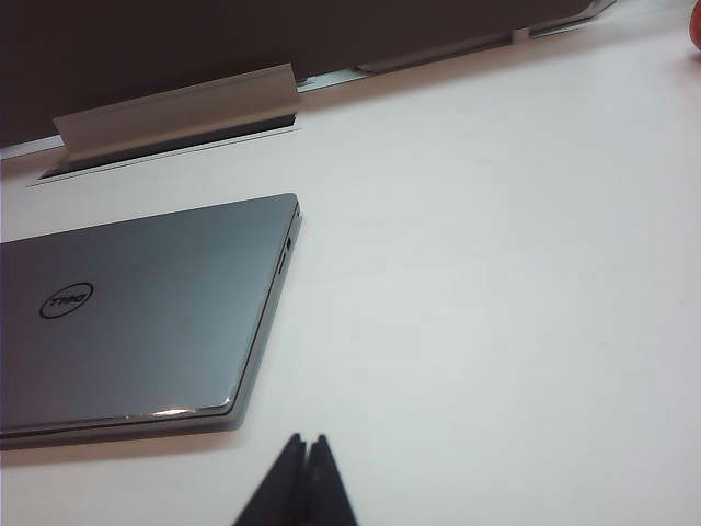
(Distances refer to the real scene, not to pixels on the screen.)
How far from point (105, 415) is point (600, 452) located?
246 millimetres

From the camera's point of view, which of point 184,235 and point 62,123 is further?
point 62,123

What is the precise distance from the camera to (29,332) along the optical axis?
35.1 cm

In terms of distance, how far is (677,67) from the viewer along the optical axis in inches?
20.27

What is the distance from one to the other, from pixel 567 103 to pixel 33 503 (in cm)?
53.4

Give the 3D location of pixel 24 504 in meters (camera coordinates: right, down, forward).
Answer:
(-0.172, 0.126, 0.256)

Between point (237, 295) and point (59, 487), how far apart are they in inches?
5.54

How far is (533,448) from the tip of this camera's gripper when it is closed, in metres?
0.159

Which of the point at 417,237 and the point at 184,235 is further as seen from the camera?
the point at 184,235

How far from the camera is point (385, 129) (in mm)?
557

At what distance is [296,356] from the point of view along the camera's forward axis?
11.79 inches

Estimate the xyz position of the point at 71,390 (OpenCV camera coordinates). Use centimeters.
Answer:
(-16.6, 7.5, 29.2)

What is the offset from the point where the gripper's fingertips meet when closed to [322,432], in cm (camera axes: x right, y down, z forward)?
(-0.8, 4.9, 15.6)

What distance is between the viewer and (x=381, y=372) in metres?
0.275

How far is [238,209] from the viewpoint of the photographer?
43.2 centimetres

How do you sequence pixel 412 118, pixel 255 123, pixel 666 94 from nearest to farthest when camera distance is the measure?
pixel 666 94 < pixel 412 118 < pixel 255 123

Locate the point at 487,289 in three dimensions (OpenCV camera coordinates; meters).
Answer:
(0.081, 0.018, 0.309)

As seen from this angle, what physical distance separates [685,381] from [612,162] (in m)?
0.219

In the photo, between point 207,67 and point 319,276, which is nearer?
point 319,276

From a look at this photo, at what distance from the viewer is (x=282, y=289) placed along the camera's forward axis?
35.6 cm

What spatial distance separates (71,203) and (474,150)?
46.6cm

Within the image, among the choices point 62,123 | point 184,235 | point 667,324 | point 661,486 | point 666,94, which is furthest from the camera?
point 62,123

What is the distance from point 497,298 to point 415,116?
32.5 centimetres

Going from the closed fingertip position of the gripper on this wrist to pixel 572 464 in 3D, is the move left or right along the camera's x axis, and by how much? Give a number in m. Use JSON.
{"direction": "right", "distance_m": 0.100}

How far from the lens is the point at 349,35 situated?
2.256 feet

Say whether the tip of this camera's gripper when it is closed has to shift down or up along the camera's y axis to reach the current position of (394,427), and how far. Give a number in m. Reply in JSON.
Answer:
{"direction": "down", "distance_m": 0.044}

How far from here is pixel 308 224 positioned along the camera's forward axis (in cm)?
42.6
